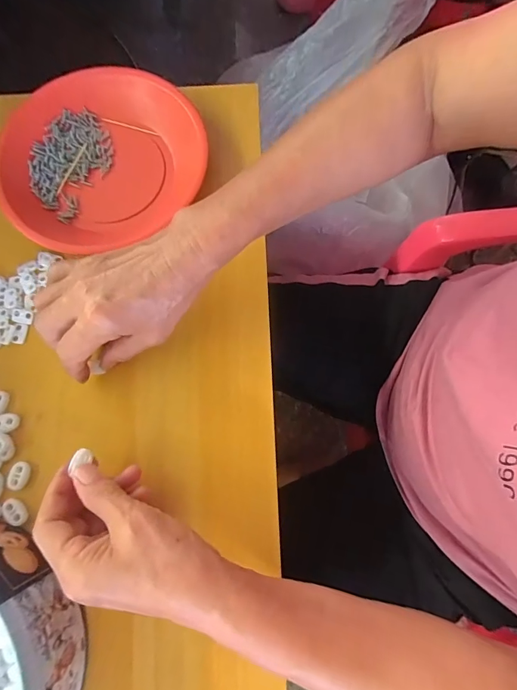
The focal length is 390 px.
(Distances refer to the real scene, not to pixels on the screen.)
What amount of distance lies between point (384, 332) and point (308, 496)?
22.4 cm

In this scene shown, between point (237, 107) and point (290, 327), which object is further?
point (290, 327)

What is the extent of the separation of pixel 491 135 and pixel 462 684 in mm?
353

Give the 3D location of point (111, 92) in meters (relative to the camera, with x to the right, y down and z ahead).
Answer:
(-0.147, -0.252, 0.391)

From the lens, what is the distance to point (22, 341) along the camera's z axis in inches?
13.47

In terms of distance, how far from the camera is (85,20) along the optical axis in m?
0.971

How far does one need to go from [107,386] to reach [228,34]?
4.156 feet

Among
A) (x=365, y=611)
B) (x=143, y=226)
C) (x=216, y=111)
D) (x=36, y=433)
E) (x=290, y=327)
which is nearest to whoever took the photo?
(x=365, y=611)

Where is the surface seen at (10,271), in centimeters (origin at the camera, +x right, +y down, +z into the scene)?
(-23.0, -6.8, 35.9)

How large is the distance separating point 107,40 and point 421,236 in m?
1.049

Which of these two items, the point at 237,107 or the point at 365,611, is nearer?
the point at 365,611

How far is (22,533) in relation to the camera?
29.9cm

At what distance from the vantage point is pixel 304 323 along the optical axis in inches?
20.03

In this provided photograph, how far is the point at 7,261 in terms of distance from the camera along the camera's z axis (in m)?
0.359

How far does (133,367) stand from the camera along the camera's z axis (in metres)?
0.337

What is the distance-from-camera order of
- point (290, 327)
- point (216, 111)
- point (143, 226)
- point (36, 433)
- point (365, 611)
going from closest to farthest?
point (365, 611) < point (36, 433) < point (143, 226) < point (216, 111) < point (290, 327)

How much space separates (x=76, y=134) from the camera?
39.0 cm

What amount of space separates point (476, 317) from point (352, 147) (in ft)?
0.524

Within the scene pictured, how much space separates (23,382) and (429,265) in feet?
1.497

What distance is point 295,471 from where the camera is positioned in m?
0.766

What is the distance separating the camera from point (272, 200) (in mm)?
288

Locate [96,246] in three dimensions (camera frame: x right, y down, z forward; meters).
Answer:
(-0.140, -0.085, 0.338)
